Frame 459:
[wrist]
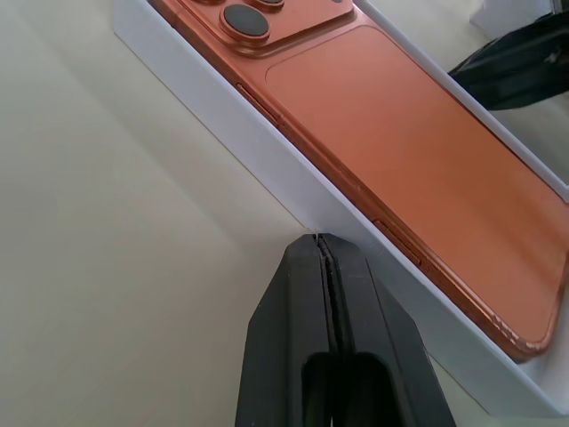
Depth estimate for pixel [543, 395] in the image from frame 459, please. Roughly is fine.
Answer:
83 mm
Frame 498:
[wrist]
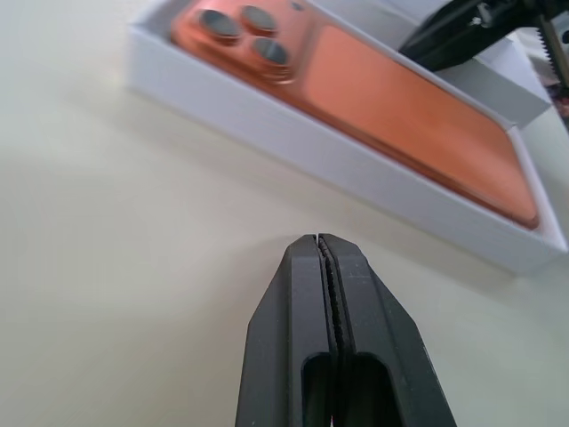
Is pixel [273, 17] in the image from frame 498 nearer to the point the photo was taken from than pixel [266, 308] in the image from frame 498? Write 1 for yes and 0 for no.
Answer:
0
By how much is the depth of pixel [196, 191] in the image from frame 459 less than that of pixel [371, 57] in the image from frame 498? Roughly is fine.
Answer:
53 mm
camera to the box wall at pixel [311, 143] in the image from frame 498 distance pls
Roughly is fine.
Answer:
113 mm
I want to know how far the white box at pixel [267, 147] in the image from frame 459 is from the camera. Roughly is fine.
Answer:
98 mm
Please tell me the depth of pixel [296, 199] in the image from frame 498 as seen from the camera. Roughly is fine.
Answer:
115 mm
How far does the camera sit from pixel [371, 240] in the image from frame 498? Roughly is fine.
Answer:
120 mm
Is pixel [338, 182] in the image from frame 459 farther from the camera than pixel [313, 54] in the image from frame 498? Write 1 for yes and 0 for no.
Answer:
0
